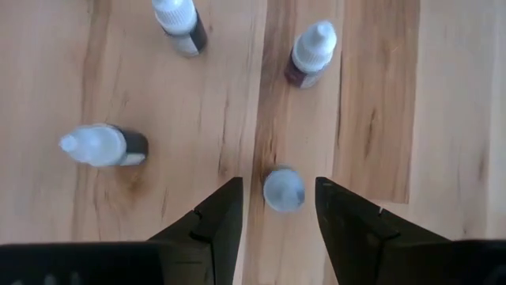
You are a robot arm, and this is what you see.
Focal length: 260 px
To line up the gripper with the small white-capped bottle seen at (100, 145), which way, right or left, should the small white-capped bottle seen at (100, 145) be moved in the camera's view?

right

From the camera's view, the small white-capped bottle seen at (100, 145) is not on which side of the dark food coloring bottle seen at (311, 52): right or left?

right

